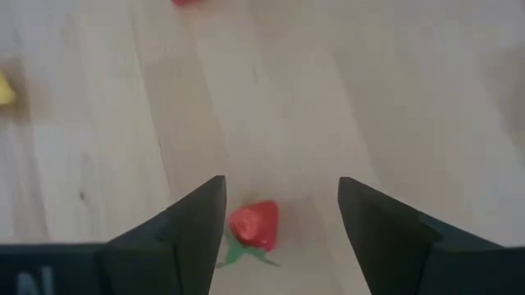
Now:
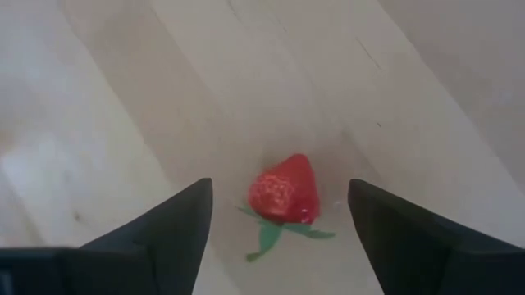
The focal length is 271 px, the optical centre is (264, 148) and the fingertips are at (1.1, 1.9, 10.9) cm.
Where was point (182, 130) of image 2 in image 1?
[191, 154]
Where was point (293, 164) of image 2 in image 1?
[266, 206]
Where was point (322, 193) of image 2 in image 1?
[280, 233]
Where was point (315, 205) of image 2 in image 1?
[273, 240]
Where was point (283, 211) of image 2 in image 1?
[250, 238]
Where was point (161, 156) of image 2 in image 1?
[169, 168]
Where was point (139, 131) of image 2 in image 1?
[158, 144]
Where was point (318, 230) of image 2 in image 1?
[269, 260]
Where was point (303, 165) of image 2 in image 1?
[273, 209]
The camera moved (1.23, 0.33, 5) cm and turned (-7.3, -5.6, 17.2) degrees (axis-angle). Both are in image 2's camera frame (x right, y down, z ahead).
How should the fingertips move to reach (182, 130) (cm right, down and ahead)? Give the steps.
Same point in image 1: (191, 154)
Lens distortion: small
With the camera's turn undone = (191, 154) rotated by (7.3, 5.6, -17.2) degrees = (218, 137)
Disparity in x = 218 - 182 = 36 px
Pixels from centre = 218 - 264 = -46 px
Depth = (focal length * move right - pixels from centre * move ahead) / disparity = (271 * 1.23 - (-46) * 5) / 36 = (333.33 - (-230)) / 36 = 563.33 / 36 = 15.6 cm
Right of the camera = (x - centre x) * depth / focal length = (182 - 264) * 15.6 / 271 = -4.7 cm
Down from the camera = (y - centre y) * depth / focal length = (130 - 148) * 15.6 / 271 = -1.0 cm
From the fingertips = (right, down, depth) - fingertips = (-4.7, -1.0, 15.6) - (1.1, 1.9, 10.9) = (-5.8, -2.9, 4.7) cm
If I closed now, would that point be between the fingertips? no
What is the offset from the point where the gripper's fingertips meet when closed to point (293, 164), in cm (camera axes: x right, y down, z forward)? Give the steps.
Same point in image 1: (266, 206)
Lens distortion: small
With the camera's turn undone = (266, 206) rotated by (7.3, 5.6, -17.2) degrees = (304, 164)
Disparity in x = 304 - 293 = 11 px
Pixels from centre = 304 - 264 = 40 px
Depth = (focal length * move right - pixels from centre * move ahead) / disparity = (271 * 1.23 - 40 * 5) / 11 = (333.33 - 200) / 11 = 133.33 / 11 = 12.1 cm
Right of the camera = (x - centre x) * depth / focal length = (293 - 264) * 12.1 / 271 = 1.3 cm
Down from the camera = (y - centre y) * depth / focal length = (164 - 148) * 12.1 / 271 = 0.7 cm
From the fingertips = (right, down, depth) - fingertips = (1.3, 0.7, 12.1) - (1.1, 1.9, 10.9) = (0.2, -1.2, 1.2) cm
If I closed now, would that point be between the fingertips? no
